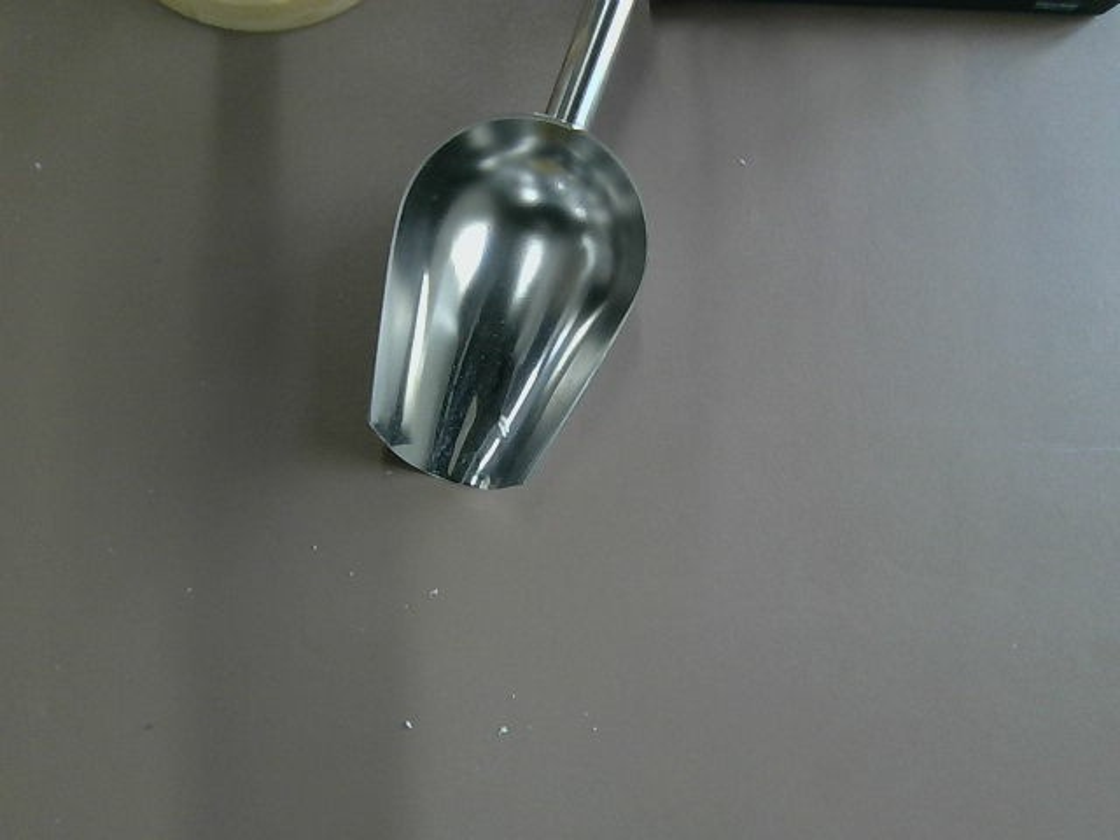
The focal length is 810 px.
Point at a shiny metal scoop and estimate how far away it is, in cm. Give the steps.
Location: (518, 244)
Endpoints: (399, 216), (644, 259)
Size in pixels = √((644 − 399)² + (259 − 216)²) = 249 px
Real size ≈ 9.4 cm
Distance = focal length × real size / size in pixels = 810 × 9.4 / 249 = 30.6 cm
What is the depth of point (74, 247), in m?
0.34
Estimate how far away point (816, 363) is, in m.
0.35
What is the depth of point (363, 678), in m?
0.34
